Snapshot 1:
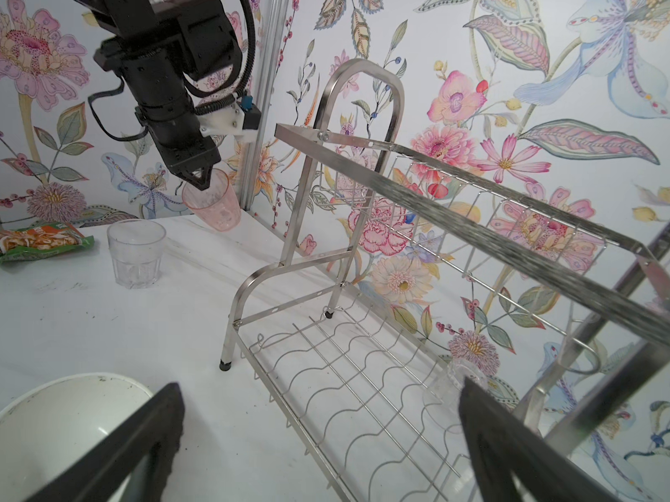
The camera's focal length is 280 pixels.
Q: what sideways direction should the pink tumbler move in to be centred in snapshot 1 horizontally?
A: right
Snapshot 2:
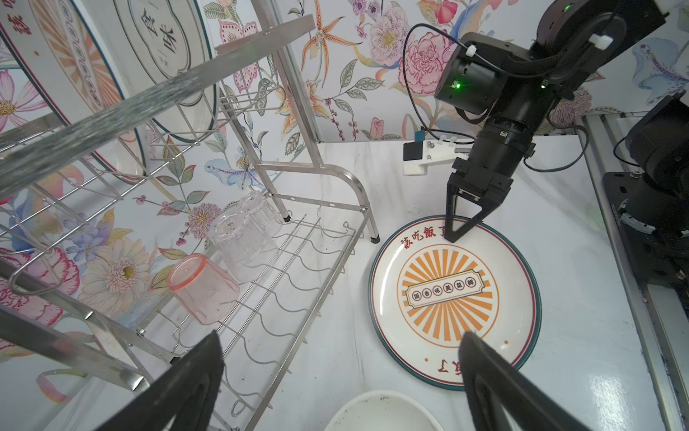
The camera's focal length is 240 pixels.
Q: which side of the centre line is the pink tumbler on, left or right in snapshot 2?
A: left
